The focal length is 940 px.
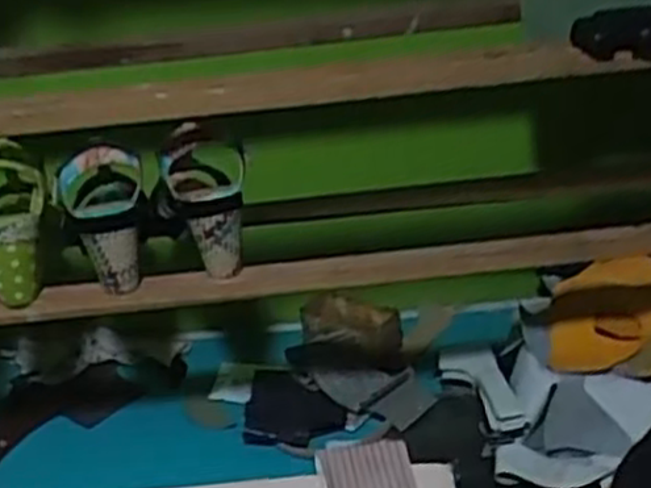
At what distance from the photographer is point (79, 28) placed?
1.056 metres

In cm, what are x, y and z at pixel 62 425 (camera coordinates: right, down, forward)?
(-32.0, 22.1, 112.3)

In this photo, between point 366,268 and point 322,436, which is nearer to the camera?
point 366,268

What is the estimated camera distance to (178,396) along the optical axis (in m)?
1.180

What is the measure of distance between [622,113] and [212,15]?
1.773 feet

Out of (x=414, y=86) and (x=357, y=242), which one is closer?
(x=414, y=86)

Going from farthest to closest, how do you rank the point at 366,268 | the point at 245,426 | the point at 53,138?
1. the point at 245,426
2. the point at 366,268
3. the point at 53,138

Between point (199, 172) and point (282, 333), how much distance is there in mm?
336

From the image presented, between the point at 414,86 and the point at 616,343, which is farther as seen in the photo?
the point at 616,343

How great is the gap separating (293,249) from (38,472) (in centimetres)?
39.7

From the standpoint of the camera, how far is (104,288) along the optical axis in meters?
0.901

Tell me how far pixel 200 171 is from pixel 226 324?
32.7cm

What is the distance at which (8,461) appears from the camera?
1.077 meters

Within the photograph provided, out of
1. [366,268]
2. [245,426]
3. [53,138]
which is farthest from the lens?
[245,426]

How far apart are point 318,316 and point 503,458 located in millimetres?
335

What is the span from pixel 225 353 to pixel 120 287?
0.379 meters

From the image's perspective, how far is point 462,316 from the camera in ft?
4.343

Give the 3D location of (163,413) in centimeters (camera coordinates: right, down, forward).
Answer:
(-20.0, 21.0, 114.9)

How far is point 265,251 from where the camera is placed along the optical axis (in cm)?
110.9

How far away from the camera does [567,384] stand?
41.52 inches

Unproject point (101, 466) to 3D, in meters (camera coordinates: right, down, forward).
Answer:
(-0.261, 0.260, 1.079)

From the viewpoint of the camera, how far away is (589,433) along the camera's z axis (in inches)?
40.15

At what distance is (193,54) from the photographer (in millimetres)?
979
